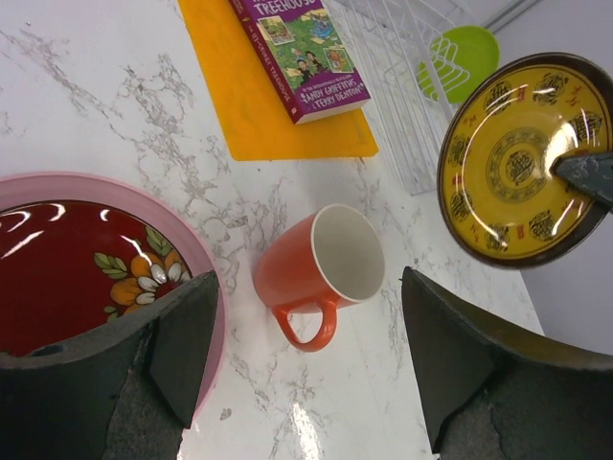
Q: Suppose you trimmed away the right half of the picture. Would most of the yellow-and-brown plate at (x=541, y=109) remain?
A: no
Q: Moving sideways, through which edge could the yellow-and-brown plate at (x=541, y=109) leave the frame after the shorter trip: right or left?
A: right
